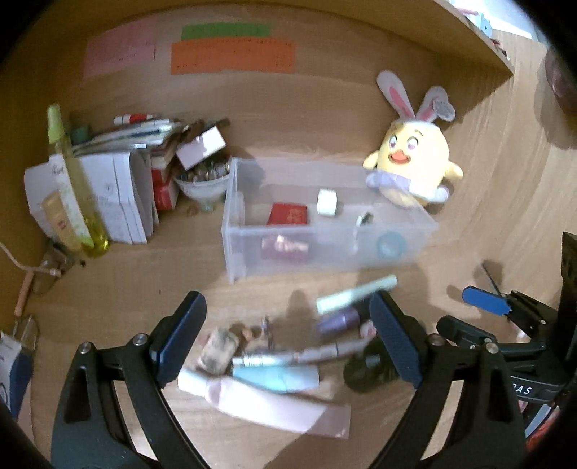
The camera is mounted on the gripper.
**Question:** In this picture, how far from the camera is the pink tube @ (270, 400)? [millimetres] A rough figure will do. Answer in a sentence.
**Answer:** It's 137 mm away.

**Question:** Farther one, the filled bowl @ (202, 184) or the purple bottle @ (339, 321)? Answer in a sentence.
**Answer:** The filled bowl is further.

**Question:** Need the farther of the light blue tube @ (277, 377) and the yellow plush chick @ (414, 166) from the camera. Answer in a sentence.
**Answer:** The yellow plush chick is the more distant one.

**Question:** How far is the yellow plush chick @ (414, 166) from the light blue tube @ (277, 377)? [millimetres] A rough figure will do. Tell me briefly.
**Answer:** About 373 mm apart.

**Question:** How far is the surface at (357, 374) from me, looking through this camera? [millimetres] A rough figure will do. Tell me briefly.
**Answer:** 139 mm.

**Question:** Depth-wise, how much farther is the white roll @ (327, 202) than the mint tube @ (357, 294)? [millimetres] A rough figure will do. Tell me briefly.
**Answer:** 99 mm.

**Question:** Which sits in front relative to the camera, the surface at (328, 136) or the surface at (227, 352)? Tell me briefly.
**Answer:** Looks like the surface at (227, 352).

